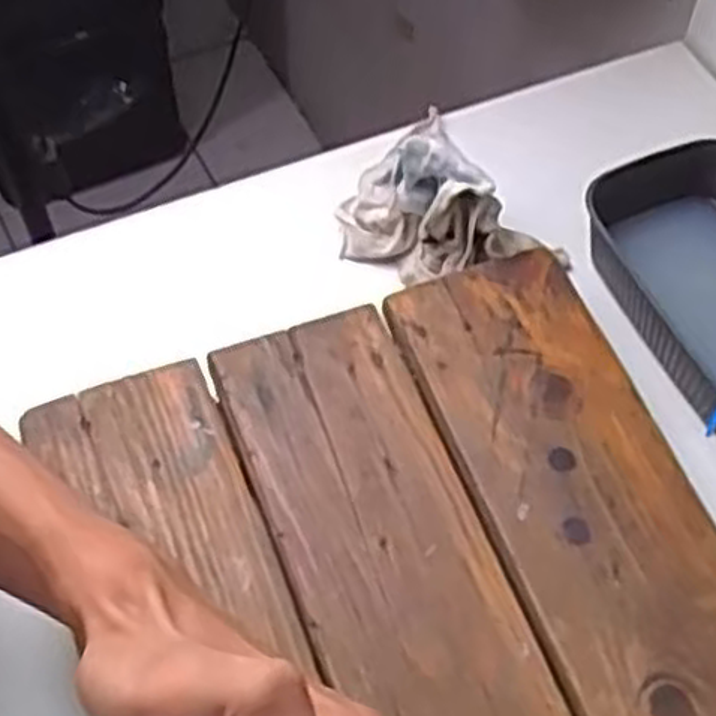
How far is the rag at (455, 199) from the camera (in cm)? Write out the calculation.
Edges: (429, 107), (571, 267)
Real size ≈ 11.9 cm
Size in pixels = √((571 - 429)² + (267 - 107)²) = 214 px
Focal length ≈ 1070 px
Distance = focal length · real size / size in pixels = 1070 · 11.9 / 214 = 59.5 cm
